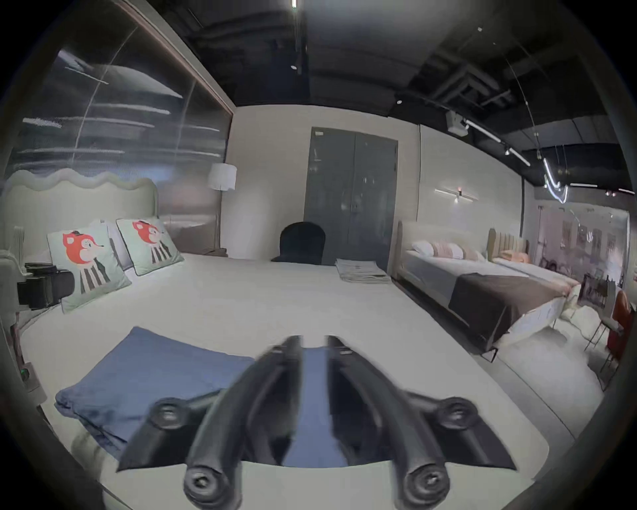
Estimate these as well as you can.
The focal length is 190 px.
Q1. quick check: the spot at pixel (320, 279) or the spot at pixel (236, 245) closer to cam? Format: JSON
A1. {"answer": "spot at pixel (320, 279)"}

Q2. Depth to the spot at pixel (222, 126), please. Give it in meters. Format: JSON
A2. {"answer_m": 2.25}

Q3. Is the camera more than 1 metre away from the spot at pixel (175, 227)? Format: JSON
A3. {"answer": true}

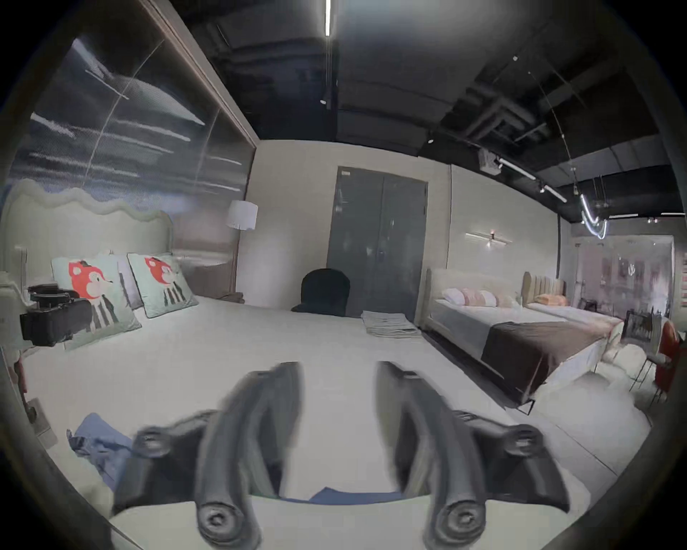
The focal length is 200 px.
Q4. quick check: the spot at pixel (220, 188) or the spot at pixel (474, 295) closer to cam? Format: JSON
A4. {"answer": "spot at pixel (220, 188)"}

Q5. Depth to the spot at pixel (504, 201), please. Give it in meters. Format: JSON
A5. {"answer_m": 2.92}

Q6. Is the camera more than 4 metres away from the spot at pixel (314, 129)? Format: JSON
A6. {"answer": false}

